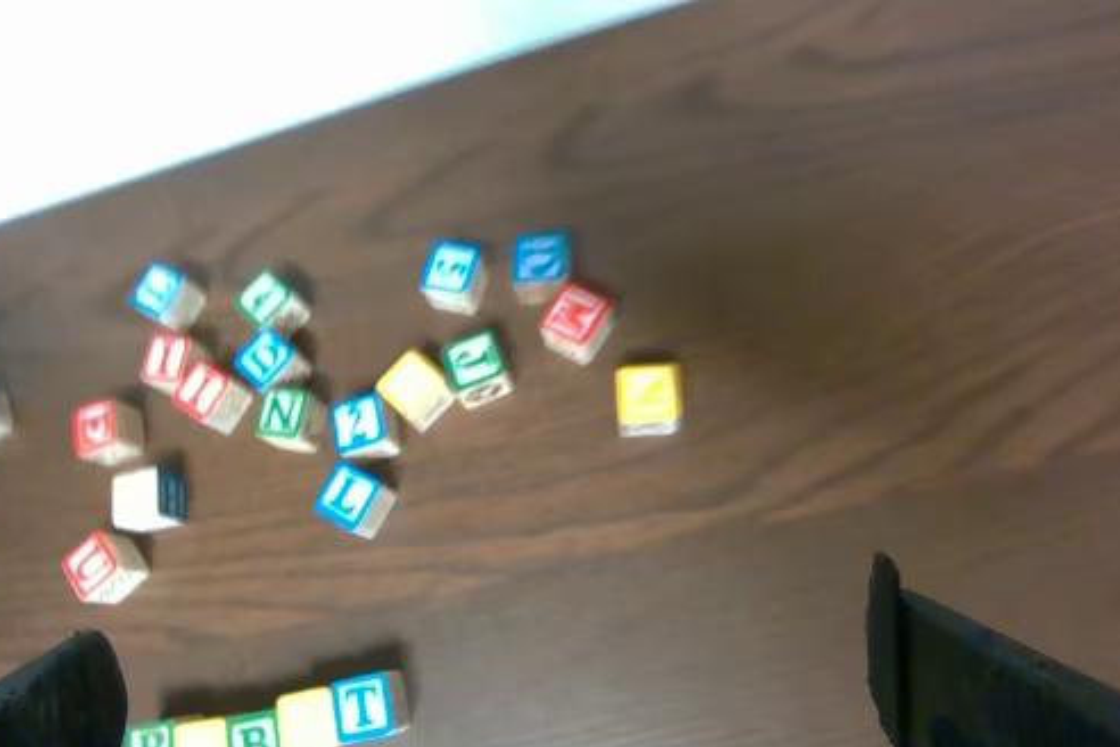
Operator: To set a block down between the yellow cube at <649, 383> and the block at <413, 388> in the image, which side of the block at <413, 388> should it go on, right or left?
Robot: right
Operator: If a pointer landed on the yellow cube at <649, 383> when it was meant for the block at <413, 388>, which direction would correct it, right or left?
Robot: left
